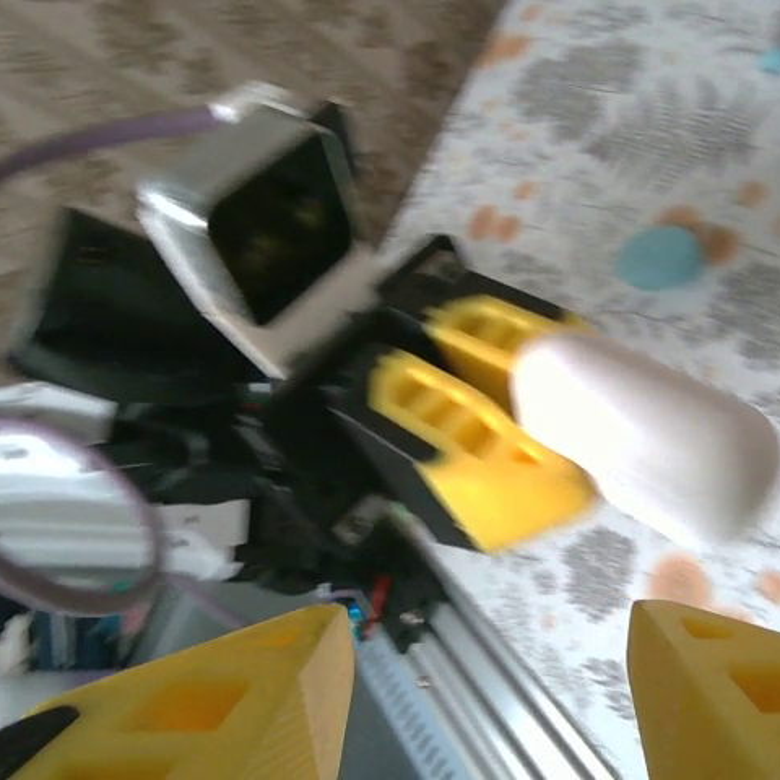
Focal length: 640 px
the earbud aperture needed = 3.1 centimeters
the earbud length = 5.9 centimeters
